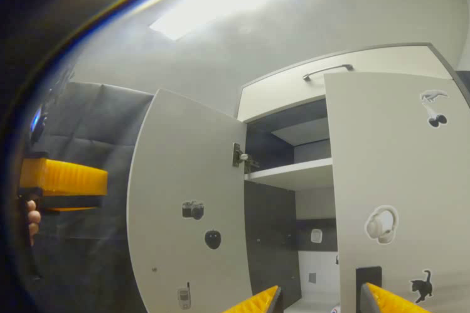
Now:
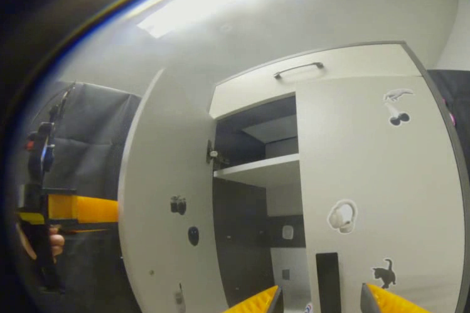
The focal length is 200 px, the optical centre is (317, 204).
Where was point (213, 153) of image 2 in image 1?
[243, 156]
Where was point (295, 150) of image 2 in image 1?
[327, 154]
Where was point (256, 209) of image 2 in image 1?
[285, 213]
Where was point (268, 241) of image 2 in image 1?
[296, 245]
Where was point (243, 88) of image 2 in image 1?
[272, 91]
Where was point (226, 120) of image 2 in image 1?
[256, 122]
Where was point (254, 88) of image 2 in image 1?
[283, 90]
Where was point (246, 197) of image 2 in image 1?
[276, 201]
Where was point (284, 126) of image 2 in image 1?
[315, 129]
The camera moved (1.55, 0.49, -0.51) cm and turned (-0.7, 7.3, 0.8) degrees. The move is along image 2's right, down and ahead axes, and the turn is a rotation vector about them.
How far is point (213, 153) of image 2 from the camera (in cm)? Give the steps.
Same point in image 1: (243, 156)
Lens distortion: too large to triangulate
Depth ≈ 40.3 cm
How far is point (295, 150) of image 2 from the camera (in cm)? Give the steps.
Same point in image 1: (327, 154)
Lens distortion: too large to triangulate
Depth ≈ 62.2 cm
